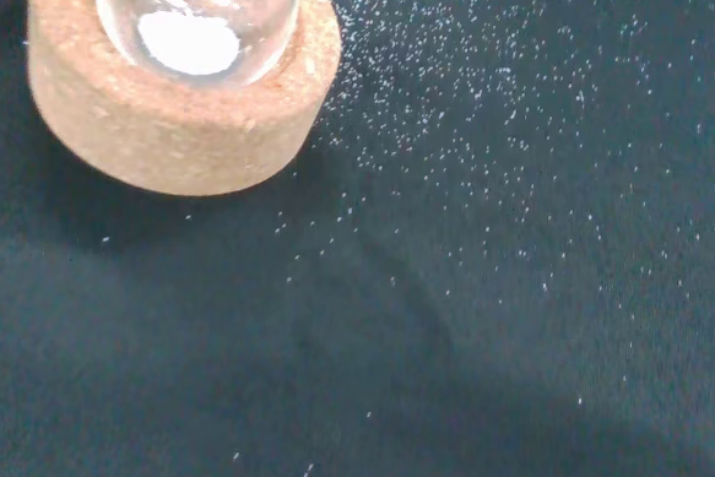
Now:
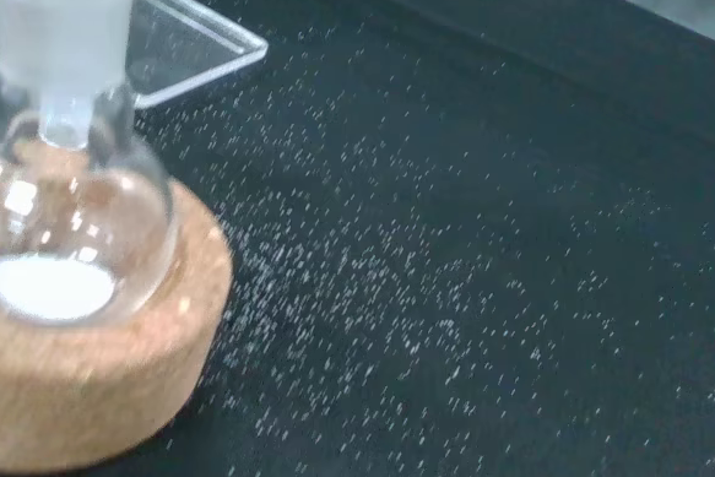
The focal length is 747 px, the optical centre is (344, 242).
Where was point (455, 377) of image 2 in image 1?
[512, 119]
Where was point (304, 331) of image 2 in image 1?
[385, 81]
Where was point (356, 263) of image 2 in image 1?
[425, 10]
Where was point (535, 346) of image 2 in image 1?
[580, 89]
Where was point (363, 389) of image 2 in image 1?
[437, 131]
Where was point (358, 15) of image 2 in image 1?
out of view
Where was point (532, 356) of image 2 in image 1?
[578, 98]
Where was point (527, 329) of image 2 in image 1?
[574, 73]
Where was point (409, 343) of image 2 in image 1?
[473, 90]
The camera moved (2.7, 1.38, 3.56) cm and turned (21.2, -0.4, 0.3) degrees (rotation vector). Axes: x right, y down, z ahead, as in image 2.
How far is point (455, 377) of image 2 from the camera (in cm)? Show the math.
In image 1: (512, 119)
Lens distortion: small
With the camera's turn undone = (512, 119) rotated by (-21.2, 0.4, -0.3) degrees = (519, 398)
Shift in x = 519 - 455 = 64 px
Pixels from centre = 519 - 344 = 175 px
Depth = (focal length * move right - pixels from centre * move ahead) / shift = (747 * 2.7 - 175 * 3.56) / 64 = (2016.9 - 623) / 64 = 1393.9 / 64 = 21.8 cm
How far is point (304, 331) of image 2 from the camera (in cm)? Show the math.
In image 1: (385, 81)
Lens distortion: small
With the camera's turn undone = (385, 81) rotated by (-21.2, 0.4, -0.3) degrees = (390, 361)
Shift in x = 390 - 304 = 86 px
Pixels from centre = 390 - 344 = 46 px
Depth = (focal length * move right - pixels from centre * move ahead) / shift = (747 * 2.7 - 46 * 3.56) / 86 = (2016.9 - 163.76) / 86 = 1853.14 / 86 = 21.5 cm
